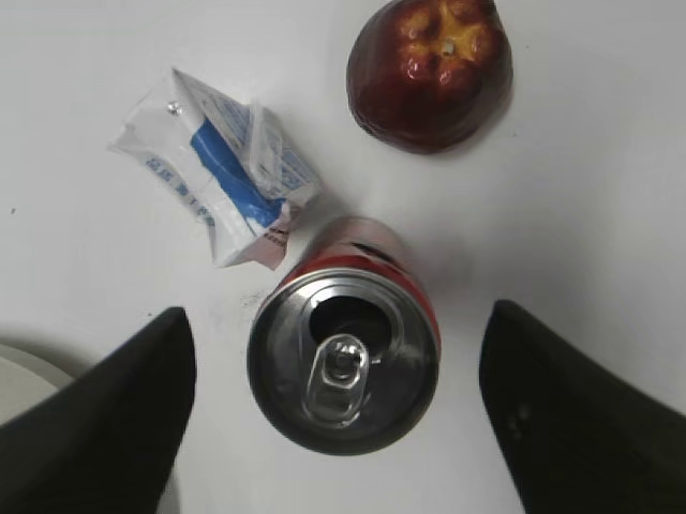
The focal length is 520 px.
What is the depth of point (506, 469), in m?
0.29
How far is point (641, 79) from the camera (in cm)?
26.5
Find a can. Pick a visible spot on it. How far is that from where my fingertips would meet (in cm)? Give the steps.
Where the fingertips would meet: pixel (340, 347), depth ≈ 12.1 cm
Can: pixel (344, 348), depth ≈ 14.6 cm
Forward = object depth - fingertip depth = 14.6 - 12.1 = 2.5 cm
Right of the fingertips ≈ 0.1 cm
Down from the fingertips ≈ 0.5 cm
Total distance = sqrt(forward^2 + right^2 + down^2) = sqrt(2.5^2 + 0.1^2 + 0.5^2) = 2.6 cm
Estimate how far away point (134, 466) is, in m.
0.09
